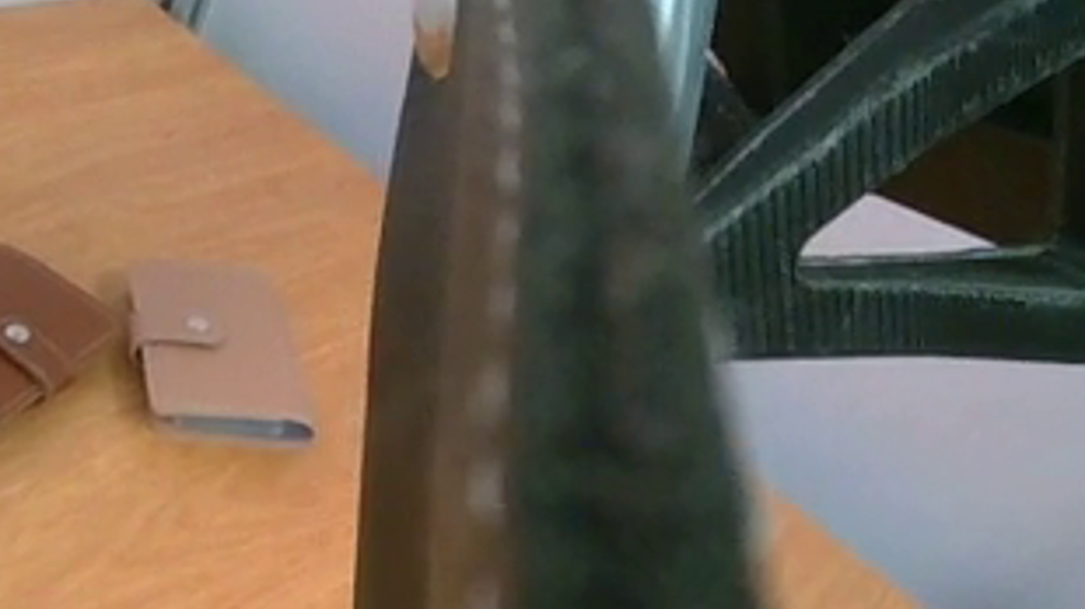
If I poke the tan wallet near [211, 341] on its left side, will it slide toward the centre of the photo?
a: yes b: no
a: yes
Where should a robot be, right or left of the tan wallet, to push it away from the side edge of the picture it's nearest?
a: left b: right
a: left
